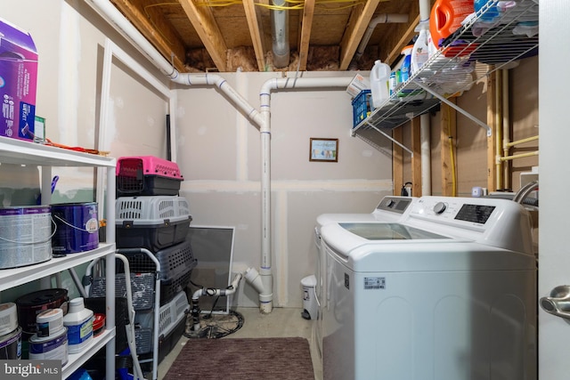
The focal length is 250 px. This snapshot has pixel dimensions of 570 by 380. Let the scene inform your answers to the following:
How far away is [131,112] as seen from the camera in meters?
2.02

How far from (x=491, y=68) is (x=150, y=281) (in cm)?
232

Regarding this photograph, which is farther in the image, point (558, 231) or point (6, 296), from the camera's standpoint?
point (6, 296)

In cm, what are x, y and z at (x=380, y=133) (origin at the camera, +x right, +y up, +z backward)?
(96, 57, -249)

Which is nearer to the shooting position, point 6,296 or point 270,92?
point 6,296

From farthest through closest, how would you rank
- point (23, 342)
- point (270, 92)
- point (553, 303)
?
point (270, 92) > point (23, 342) > point (553, 303)

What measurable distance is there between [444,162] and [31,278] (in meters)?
2.27

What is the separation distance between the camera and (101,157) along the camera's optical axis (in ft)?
3.66

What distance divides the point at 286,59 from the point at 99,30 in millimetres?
1499

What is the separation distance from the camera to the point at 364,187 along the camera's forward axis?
2.56 meters

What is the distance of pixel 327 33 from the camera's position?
243 centimetres

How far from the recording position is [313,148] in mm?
2555

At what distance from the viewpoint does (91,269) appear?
1.52 metres

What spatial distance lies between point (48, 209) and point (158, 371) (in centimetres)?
138

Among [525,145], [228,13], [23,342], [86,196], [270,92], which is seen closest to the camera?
[23,342]

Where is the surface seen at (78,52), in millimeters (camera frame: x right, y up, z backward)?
(-1274, 847, -1528)

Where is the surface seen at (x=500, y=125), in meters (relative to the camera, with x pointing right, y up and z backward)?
(1.16, 0.35, -1.34)

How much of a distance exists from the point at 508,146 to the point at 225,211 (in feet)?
7.33

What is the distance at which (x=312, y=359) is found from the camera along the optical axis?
5.79 feet

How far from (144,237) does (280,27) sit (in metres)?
1.89

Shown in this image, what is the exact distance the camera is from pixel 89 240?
1.05 m

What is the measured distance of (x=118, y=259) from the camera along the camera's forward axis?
65.5 inches
